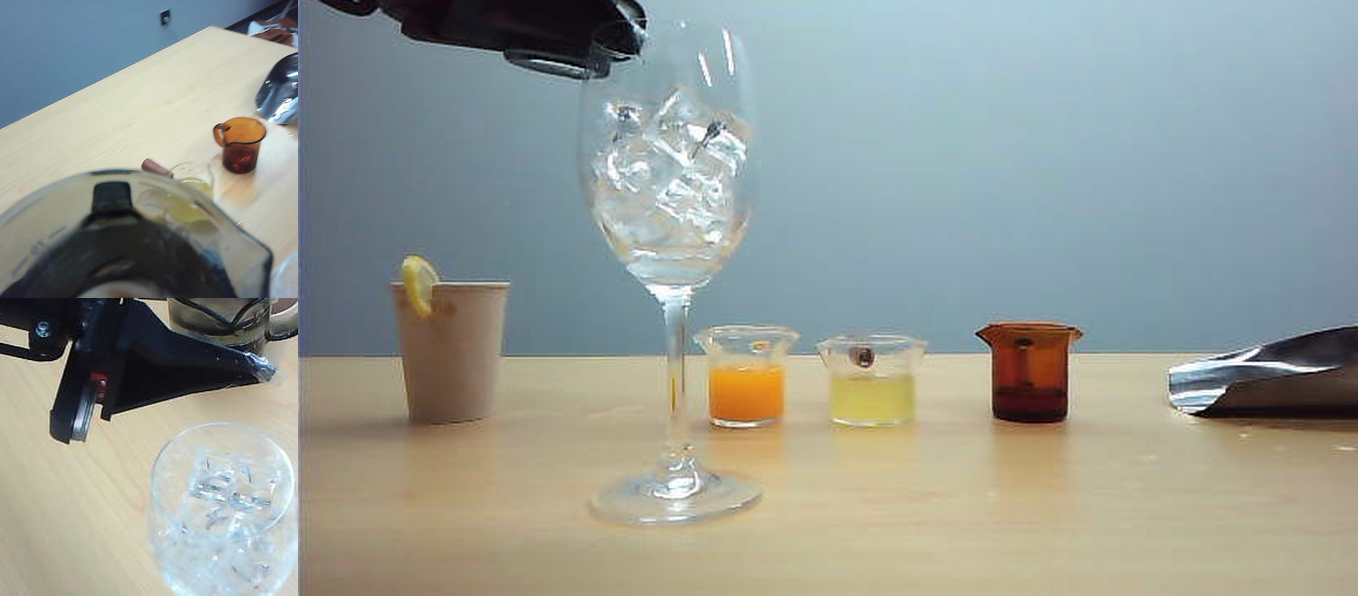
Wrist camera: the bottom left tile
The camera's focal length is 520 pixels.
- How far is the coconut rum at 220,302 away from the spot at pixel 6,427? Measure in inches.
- 13.9 inches
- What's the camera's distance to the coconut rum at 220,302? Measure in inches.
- 9.6 inches
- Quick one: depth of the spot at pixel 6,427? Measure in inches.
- 21.3 inches
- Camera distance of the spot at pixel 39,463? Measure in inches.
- 20.0 inches
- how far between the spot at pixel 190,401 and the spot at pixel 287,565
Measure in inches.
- 11.5 inches
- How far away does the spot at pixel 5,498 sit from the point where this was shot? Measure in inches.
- 19.2 inches
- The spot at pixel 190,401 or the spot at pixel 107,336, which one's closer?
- the spot at pixel 107,336
